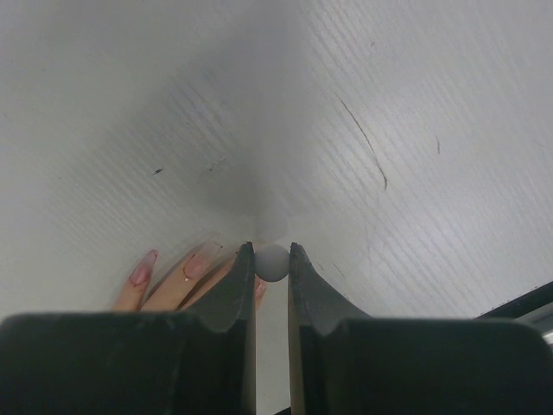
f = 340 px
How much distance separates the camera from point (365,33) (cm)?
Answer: 13.1 centimetres.
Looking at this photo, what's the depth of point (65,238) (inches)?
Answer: 6.9 inches.
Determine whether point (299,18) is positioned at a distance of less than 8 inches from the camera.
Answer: Yes.
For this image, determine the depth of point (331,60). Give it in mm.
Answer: 136 millimetres.
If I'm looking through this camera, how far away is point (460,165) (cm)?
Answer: 15.5 centimetres.
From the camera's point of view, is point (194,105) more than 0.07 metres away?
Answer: Yes.
